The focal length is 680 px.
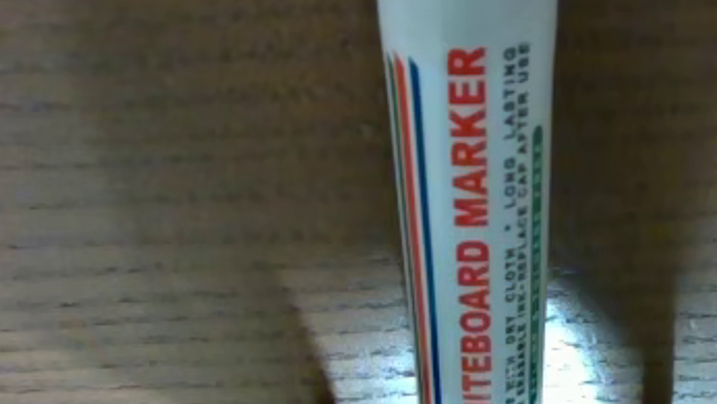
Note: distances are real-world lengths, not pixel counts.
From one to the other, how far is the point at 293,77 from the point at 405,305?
30 mm

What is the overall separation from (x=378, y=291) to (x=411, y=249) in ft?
0.06

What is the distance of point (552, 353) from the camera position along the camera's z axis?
83mm

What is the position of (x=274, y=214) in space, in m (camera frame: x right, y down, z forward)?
(-0.009, 0.001, 0.080)

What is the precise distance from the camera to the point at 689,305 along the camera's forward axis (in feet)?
0.26

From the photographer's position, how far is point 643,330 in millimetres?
80

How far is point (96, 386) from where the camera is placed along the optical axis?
95 mm

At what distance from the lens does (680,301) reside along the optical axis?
7.8cm

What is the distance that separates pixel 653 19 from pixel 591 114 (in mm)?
12

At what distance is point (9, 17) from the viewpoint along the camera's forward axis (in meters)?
0.07

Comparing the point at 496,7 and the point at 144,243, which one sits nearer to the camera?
the point at 496,7

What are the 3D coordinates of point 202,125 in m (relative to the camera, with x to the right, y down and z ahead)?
(-0.016, -0.008, 0.076)

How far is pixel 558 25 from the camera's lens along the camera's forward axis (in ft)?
0.22

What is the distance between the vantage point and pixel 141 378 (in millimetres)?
93

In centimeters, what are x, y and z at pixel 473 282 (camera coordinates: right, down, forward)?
(1.1, 0.8, 6.4)

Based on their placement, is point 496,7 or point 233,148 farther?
point 233,148

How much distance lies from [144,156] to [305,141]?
1.8 cm

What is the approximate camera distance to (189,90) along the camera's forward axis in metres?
0.07

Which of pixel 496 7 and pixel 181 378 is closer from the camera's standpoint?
pixel 496 7

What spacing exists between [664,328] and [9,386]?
8.5 cm
